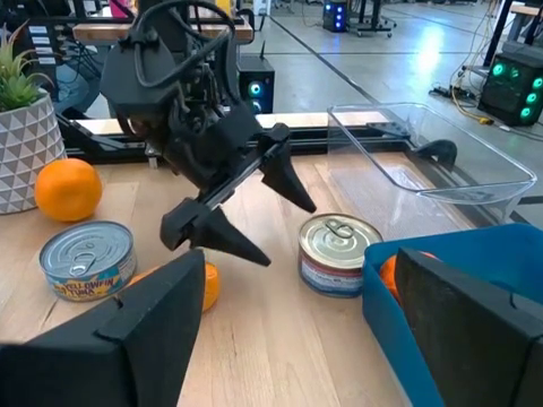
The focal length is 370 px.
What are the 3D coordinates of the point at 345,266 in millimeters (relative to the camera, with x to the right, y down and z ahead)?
(69, 59, 344)

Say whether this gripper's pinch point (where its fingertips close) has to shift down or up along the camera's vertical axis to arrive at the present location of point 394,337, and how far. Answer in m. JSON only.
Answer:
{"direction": "down", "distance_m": 0.086}

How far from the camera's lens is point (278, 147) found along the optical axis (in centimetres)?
39.6

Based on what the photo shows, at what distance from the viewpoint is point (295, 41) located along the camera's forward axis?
5.121m

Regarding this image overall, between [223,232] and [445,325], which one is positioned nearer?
[445,325]

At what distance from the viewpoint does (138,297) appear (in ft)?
0.240

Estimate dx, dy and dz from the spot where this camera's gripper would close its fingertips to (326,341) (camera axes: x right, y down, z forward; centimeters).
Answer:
(3.7, 10.2, 20.8)

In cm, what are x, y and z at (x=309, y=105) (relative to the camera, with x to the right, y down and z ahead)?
(31.7, -82.2, 307.7)

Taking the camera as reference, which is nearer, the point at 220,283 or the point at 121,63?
the point at 121,63

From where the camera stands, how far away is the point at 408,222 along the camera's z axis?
1.244ft

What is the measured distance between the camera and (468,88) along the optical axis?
3.568 metres

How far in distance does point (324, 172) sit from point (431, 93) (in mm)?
3384

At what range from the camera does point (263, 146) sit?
397 millimetres

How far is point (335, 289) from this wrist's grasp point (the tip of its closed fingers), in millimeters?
262

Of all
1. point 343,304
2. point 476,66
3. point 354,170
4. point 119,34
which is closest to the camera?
point 343,304

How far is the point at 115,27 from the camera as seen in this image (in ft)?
5.160

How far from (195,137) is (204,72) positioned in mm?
57

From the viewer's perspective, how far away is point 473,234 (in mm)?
341

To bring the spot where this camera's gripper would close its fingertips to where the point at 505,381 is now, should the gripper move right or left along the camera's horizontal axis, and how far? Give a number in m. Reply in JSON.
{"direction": "right", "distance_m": 0.032}

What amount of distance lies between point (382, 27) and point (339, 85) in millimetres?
2603

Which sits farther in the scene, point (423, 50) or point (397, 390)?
point (423, 50)

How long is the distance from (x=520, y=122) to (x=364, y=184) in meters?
3.264

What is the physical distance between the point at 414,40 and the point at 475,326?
596.0 cm

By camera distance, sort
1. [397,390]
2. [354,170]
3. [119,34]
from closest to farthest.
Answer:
[397,390]
[354,170]
[119,34]

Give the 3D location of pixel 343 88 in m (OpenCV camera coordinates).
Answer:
(0.684, -1.096, 3.492)

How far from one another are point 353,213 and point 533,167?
2.512 metres

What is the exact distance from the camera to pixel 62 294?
342mm
